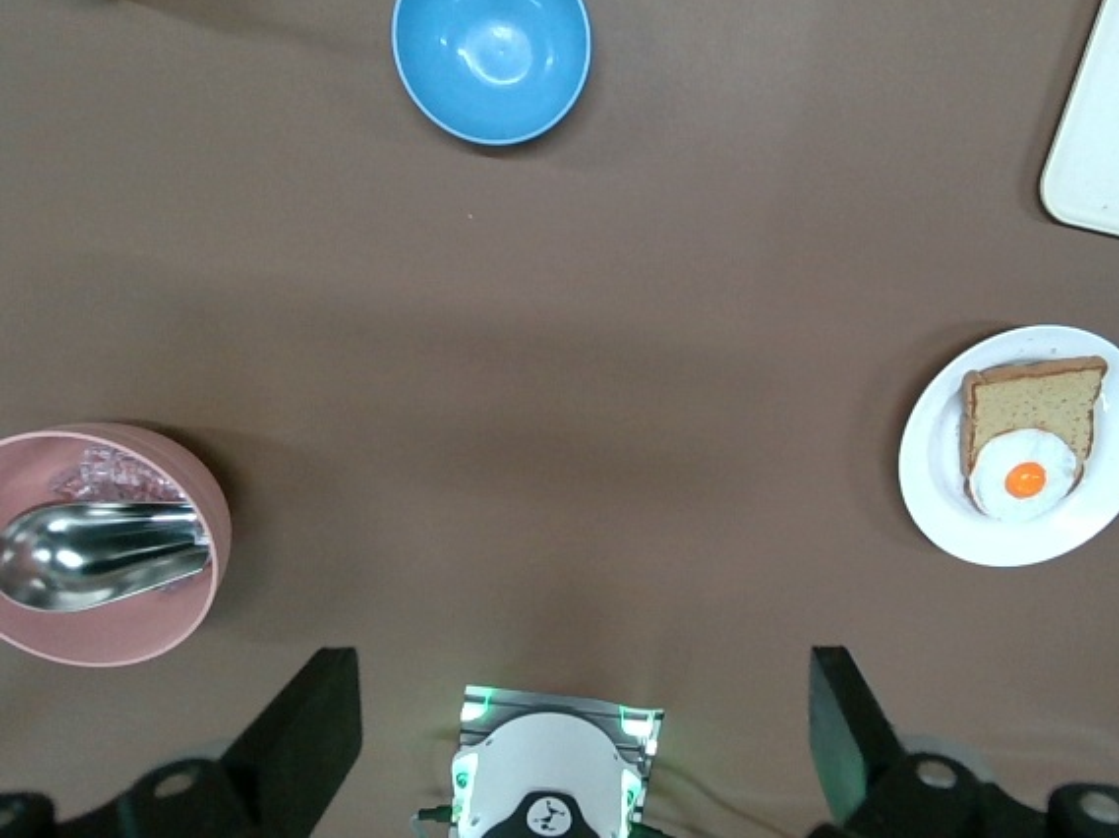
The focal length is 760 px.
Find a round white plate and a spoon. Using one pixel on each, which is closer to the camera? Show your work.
Round white plate: at (933, 484), depth ≈ 67.8 cm
Spoon: at (71, 557), depth ≈ 59.5 cm
Depths: 59.5 < 67.8
Closer: spoon
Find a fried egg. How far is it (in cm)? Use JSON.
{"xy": [1025, 469], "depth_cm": 65.5}
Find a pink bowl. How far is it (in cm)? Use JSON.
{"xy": [132, 630], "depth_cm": 61.4}
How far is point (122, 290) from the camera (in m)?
0.61
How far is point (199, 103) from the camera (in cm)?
57.0
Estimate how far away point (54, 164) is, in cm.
57.7
